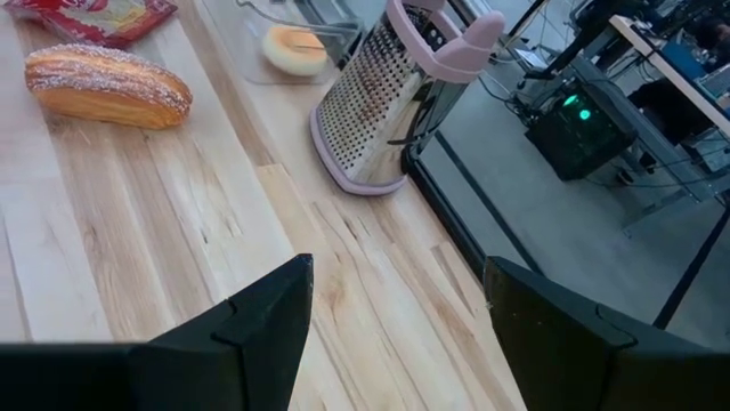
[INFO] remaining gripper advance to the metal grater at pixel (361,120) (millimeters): 340
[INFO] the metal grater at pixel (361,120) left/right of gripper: left
